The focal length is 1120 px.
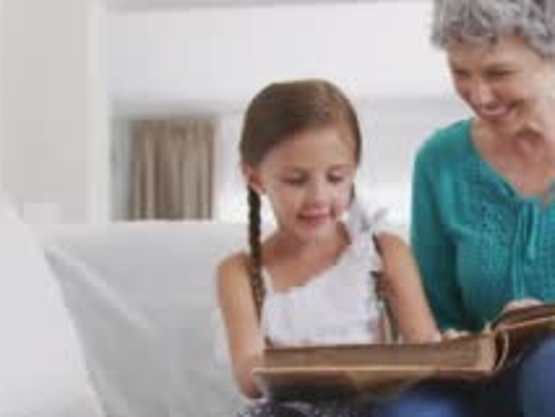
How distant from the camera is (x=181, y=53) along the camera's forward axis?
6992mm

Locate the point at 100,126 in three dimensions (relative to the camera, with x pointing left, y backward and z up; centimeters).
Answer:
(59, -403, 28)

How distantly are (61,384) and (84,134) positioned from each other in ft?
7.70

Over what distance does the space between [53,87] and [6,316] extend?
2431mm

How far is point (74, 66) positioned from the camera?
401 cm

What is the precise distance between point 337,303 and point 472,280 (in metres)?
0.18

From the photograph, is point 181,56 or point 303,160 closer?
point 303,160

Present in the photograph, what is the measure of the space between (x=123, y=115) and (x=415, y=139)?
2174mm

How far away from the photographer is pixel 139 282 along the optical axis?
6.41 feet

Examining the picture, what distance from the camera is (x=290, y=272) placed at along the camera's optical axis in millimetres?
1492

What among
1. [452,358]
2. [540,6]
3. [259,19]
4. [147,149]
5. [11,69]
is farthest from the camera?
[147,149]

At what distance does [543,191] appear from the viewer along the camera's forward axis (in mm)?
1417

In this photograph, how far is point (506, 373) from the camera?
3.90 ft

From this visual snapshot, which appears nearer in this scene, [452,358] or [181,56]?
[452,358]

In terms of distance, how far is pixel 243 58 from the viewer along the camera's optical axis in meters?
7.07

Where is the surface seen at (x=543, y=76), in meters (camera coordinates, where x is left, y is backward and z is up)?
(-0.34, -1.40, 0.17)

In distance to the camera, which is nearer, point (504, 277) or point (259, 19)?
point (504, 277)

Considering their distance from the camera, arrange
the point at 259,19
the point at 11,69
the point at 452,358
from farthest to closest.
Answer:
the point at 259,19 > the point at 11,69 > the point at 452,358

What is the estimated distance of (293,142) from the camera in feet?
4.61

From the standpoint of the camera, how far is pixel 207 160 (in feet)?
27.7

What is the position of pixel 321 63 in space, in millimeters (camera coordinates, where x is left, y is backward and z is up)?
(-280, -7031, 894)

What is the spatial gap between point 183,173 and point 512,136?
23.2 feet

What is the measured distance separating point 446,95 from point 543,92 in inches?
250
